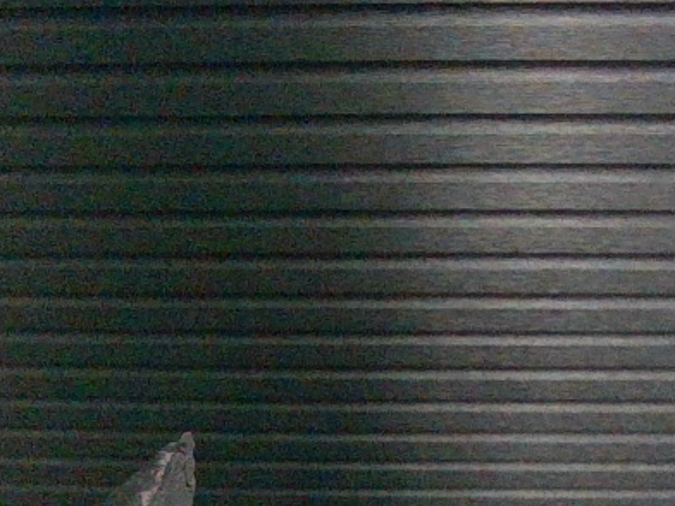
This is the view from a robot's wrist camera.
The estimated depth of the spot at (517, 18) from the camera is 28.4cm.
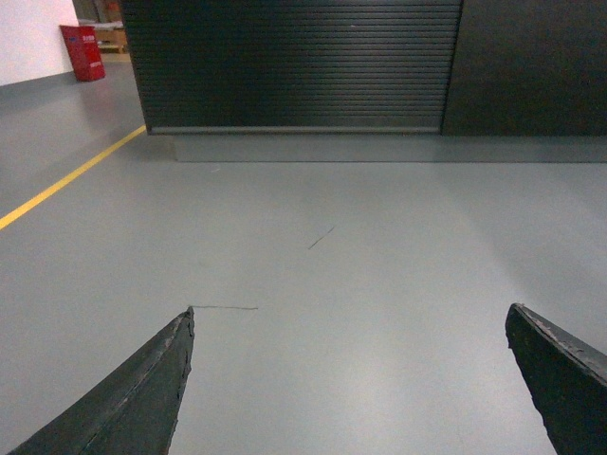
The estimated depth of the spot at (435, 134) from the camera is 167.6cm.
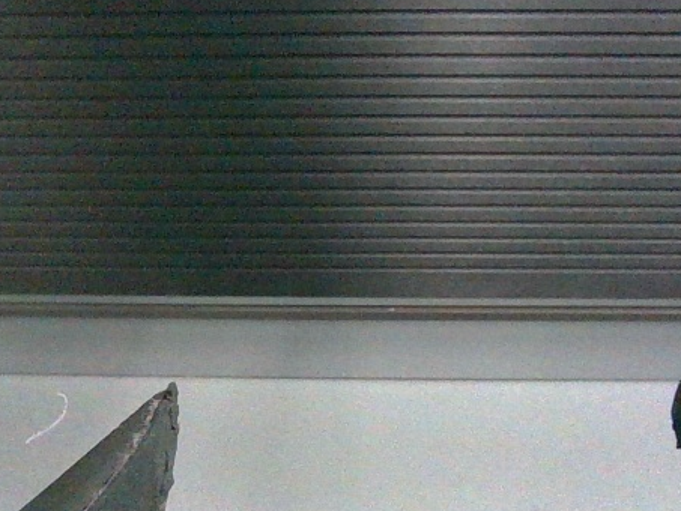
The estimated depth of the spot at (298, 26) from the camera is 65.1cm.
